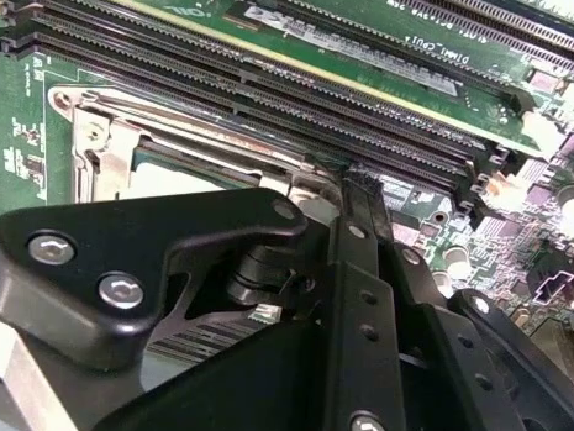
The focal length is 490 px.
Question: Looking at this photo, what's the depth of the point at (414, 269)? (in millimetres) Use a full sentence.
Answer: The distance between the lens and the point at (414, 269) is 121mm.

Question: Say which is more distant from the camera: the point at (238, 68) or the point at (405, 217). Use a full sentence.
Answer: Between the point at (238, 68) and the point at (405, 217), the object deeper in the scene is the point at (405, 217).

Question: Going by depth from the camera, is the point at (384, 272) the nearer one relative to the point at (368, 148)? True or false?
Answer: true

